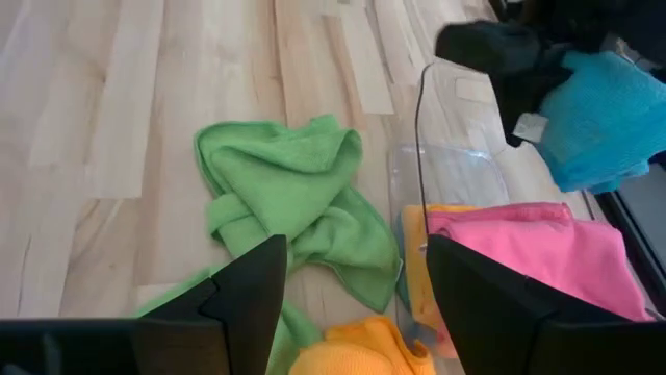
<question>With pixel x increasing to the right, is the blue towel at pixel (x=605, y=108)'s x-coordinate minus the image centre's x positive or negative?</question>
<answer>positive</answer>
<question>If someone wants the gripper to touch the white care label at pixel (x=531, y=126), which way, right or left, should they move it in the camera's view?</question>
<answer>right</answer>
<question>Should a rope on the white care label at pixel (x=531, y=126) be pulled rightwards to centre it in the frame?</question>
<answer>no</answer>
